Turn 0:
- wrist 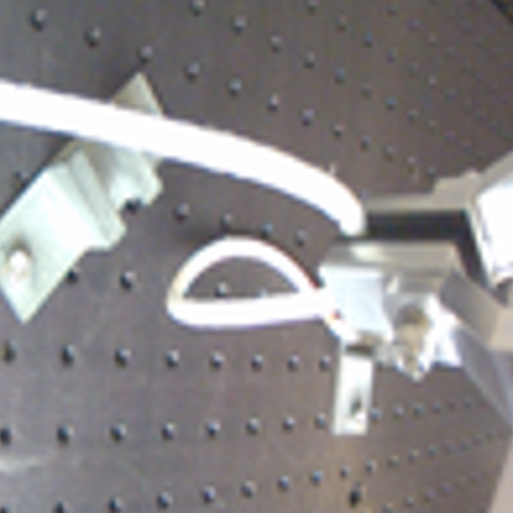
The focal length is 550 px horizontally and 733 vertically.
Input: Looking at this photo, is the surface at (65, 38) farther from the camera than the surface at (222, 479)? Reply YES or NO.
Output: NO.
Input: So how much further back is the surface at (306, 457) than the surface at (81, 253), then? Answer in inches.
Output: 3.2
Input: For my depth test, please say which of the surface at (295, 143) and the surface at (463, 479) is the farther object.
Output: surface at (463, 479)
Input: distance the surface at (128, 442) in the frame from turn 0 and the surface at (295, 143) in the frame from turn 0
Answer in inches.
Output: 5.7
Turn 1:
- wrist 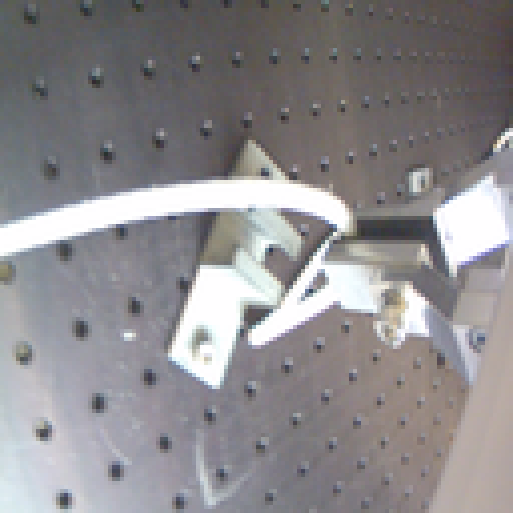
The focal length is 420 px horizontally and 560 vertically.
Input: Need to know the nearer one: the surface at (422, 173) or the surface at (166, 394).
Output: surface at (166, 394)
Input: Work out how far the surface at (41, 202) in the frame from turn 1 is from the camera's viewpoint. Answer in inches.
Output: 5.9
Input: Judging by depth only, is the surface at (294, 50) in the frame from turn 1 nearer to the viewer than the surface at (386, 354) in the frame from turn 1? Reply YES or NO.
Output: YES.
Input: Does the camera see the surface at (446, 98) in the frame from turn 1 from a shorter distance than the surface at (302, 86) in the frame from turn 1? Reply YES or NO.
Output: NO.
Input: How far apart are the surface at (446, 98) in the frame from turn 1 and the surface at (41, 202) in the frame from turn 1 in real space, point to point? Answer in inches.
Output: 13.1
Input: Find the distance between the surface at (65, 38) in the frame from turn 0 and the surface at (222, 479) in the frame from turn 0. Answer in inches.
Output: 6.6
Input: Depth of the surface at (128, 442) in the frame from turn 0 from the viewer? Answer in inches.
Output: 9.0
